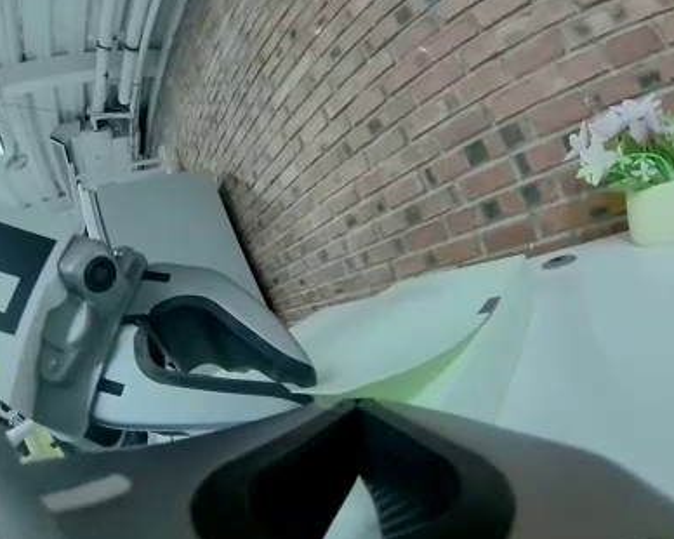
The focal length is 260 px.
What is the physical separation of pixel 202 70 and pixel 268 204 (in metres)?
0.815

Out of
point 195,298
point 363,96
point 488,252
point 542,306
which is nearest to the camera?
point 195,298

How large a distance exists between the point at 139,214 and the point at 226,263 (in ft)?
1.300

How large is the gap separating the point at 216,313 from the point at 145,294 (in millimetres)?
41

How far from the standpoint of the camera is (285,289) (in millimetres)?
1118

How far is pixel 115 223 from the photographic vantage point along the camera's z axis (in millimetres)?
807

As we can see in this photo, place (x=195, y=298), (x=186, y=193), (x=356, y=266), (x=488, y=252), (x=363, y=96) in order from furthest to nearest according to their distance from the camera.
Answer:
1. (x=186, y=193)
2. (x=356, y=266)
3. (x=363, y=96)
4. (x=488, y=252)
5. (x=195, y=298)

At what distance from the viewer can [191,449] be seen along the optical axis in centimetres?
5.9

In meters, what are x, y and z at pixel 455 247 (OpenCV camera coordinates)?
(0.270, -0.050, 0.559)

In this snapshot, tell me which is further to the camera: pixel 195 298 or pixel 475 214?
pixel 475 214

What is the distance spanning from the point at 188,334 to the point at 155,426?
6.3 centimetres

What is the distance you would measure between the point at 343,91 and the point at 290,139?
0.253 metres

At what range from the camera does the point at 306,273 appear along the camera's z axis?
97.9 centimetres

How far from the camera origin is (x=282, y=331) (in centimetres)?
13.8

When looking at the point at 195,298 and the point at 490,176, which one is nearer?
the point at 195,298

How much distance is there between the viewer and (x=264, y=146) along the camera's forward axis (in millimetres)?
895

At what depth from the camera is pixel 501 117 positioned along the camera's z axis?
402mm

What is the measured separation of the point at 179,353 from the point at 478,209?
0.553m

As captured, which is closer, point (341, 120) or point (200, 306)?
point (200, 306)

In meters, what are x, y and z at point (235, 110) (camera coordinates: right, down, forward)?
(-0.419, -0.645, 0.945)

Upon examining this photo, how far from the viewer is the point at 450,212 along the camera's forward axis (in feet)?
1.772

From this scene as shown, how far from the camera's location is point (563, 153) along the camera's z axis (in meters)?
0.350

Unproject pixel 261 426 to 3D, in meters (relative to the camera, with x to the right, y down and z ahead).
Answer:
(-0.026, 0.053, 0.080)
